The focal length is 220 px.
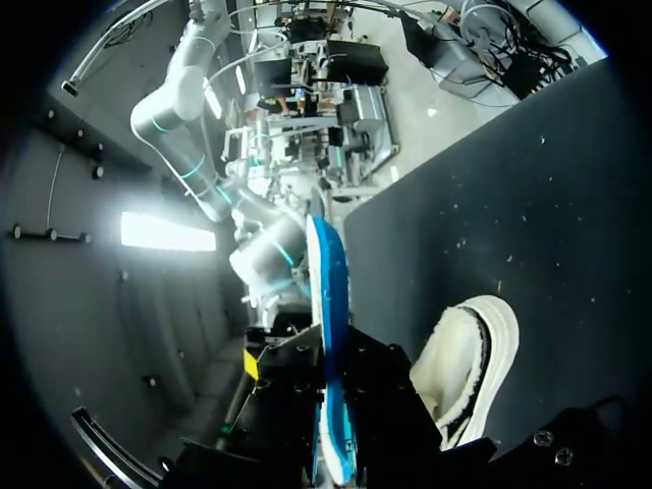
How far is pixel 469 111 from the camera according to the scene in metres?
0.78

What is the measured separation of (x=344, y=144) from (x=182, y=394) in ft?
14.03

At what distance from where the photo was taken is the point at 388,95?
1.56 metres

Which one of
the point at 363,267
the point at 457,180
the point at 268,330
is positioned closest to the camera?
the point at 457,180

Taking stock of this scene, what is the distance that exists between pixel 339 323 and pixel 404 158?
5.813ft

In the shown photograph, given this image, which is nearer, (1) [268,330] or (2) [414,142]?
(1) [268,330]

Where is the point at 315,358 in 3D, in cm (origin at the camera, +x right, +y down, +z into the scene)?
(-0.9, 4.7, 8.7)

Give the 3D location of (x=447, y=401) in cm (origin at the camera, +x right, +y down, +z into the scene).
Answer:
(10.0, 13.3, 13.8)

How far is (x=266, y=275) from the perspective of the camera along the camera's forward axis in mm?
390

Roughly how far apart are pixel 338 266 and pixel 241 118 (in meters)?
7.57

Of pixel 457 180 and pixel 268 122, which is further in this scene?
pixel 268 122

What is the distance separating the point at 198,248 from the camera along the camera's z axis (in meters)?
2.81

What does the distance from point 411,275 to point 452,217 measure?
0.451 ft

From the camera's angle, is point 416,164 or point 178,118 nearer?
point 178,118

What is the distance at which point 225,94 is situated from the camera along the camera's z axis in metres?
4.16

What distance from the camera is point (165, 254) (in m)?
2.79

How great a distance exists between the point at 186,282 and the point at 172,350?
153.6 centimetres

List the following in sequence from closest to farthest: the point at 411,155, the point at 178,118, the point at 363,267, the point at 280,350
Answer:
the point at 280,350
the point at 178,118
the point at 363,267
the point at 411,155

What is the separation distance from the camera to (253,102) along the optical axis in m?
5.32

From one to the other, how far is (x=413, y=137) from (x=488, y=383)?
1.67 metres

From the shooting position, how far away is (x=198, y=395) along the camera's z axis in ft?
8.63

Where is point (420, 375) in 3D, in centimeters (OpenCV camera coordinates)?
(8.7, 12.7, 18.5)

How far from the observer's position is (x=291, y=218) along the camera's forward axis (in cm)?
40.9
